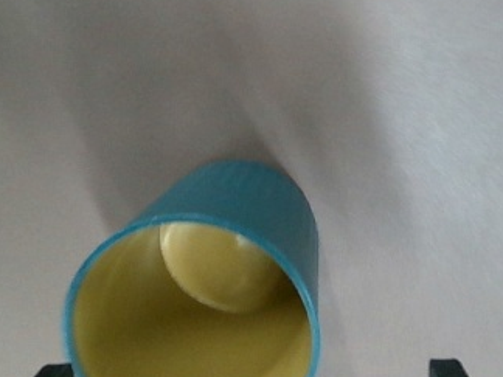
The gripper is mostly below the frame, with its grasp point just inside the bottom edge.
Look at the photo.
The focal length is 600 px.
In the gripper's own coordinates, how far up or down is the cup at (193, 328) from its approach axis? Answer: down: 2.3 centimeters
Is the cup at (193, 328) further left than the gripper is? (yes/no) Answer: yes
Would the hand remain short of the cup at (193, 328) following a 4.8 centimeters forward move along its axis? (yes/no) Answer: yes
